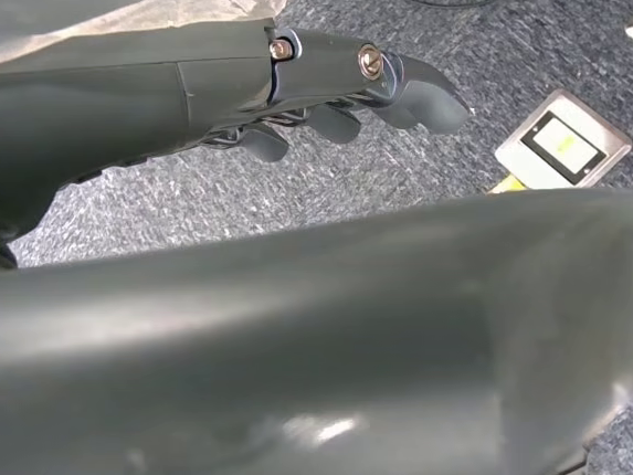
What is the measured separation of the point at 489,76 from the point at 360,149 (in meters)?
0.20

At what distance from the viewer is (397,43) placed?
689 millimetres

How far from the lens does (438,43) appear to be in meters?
0.66

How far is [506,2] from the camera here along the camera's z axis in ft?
2.08

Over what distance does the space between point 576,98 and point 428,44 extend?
212 mm

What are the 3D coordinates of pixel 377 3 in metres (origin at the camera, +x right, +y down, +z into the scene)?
(0.091, -0.349, 0.707)

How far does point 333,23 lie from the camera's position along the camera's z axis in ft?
2.40

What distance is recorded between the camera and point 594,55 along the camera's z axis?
583 mm

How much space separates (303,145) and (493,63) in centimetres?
29.0

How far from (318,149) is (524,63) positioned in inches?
11.95

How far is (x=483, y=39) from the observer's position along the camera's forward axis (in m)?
0.64

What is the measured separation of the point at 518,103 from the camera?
0.61 m

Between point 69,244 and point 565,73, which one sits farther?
point 69,244

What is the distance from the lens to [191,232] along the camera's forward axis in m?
0.80

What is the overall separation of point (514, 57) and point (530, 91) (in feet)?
0.17

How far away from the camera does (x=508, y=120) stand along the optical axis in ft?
2.01

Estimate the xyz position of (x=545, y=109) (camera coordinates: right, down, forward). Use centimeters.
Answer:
(29.1, -16.2, 59.5)

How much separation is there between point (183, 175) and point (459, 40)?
0.48 meters

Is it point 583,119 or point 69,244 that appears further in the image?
point 69,244

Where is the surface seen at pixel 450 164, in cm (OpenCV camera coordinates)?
(18.0, -9.9, 63.7)
